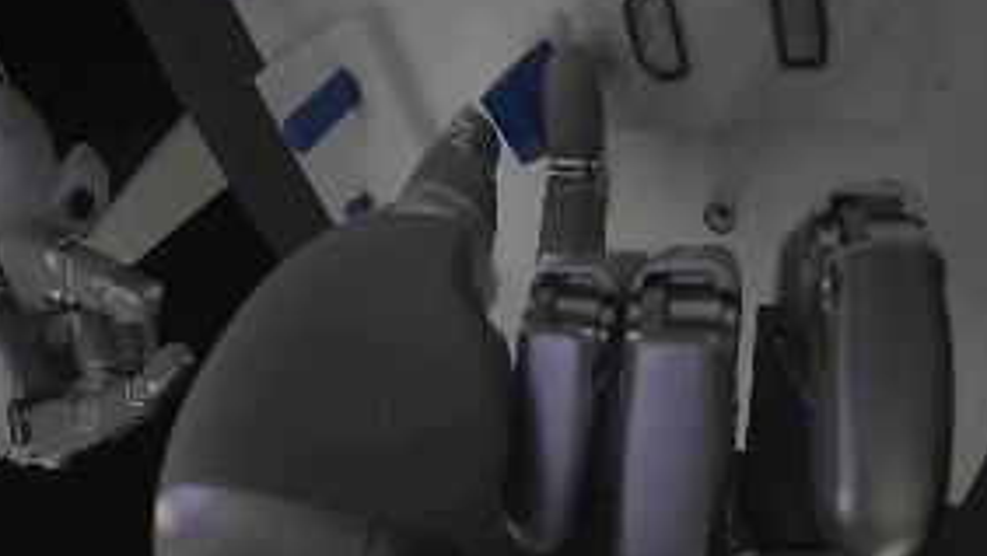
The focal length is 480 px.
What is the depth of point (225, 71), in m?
0.40
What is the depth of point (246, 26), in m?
0.29
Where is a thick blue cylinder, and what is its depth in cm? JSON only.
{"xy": [337, 96], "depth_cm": 21.3}
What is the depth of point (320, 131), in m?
0.21
